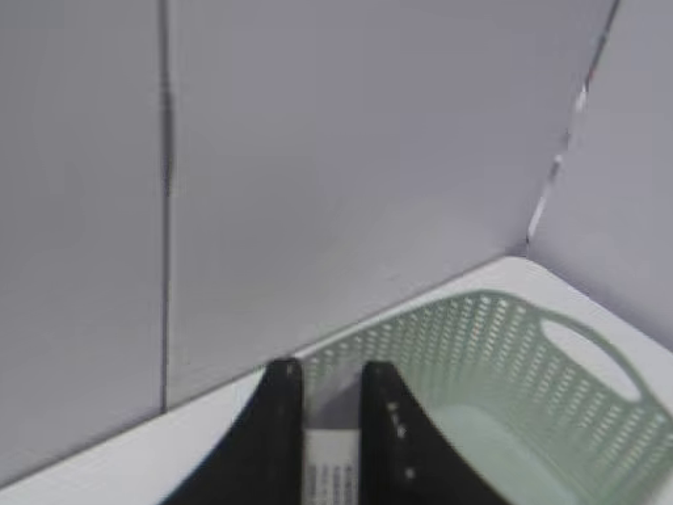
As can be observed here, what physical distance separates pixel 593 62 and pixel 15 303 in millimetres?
478

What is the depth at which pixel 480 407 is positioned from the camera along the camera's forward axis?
456mm

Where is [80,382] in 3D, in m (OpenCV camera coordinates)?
(-0.142, 0.072, 0.358)

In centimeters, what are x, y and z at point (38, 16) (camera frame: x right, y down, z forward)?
(-11.5, -9.1, 24.5)

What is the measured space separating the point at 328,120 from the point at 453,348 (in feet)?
0.572

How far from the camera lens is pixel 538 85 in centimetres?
50.8

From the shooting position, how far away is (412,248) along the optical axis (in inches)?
20.46

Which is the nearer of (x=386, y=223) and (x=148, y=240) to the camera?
(x=148, y=240)

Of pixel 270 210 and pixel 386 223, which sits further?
pixel 386 223

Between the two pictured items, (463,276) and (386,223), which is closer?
(386,223)

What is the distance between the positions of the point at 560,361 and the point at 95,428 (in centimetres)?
28.6

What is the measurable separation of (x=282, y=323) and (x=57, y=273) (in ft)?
0.589

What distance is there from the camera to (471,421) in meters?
0.448

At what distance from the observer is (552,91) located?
1.725ft

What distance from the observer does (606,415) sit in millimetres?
392

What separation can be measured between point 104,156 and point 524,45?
31.2 centimetres

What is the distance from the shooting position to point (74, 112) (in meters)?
0.273

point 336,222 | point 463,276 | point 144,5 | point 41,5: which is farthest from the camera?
point 463,276

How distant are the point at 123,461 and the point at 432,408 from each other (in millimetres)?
203

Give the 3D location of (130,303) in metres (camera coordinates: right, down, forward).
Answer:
(-0.113, 0.028, 0.352)

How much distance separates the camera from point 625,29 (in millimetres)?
524

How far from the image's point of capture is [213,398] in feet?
1.423

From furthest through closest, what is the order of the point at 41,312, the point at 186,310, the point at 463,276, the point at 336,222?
the point at 463,276, the point at 336,222, the point at 186,310, the point at 41,312
